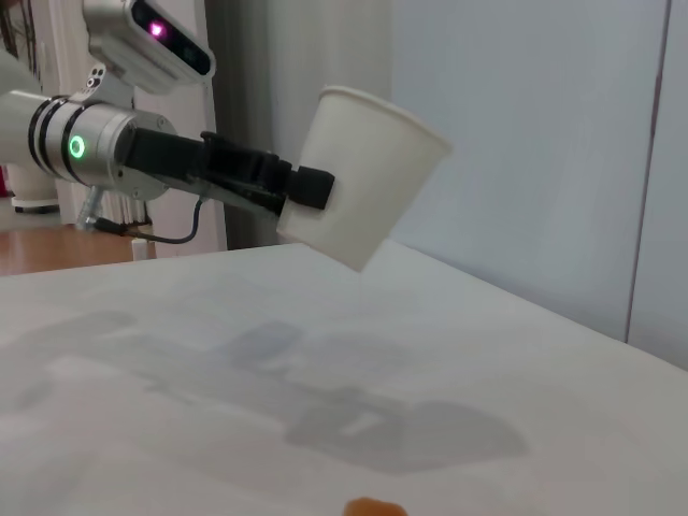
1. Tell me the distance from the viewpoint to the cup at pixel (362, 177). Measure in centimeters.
37 centimeters
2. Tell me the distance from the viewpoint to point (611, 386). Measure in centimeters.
51 centimeters
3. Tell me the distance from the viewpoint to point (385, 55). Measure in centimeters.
120 centimeters
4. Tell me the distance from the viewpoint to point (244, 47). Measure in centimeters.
184 centimeters
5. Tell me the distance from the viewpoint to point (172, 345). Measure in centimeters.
57 centimeters
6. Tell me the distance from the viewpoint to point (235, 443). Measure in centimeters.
42 centimeters
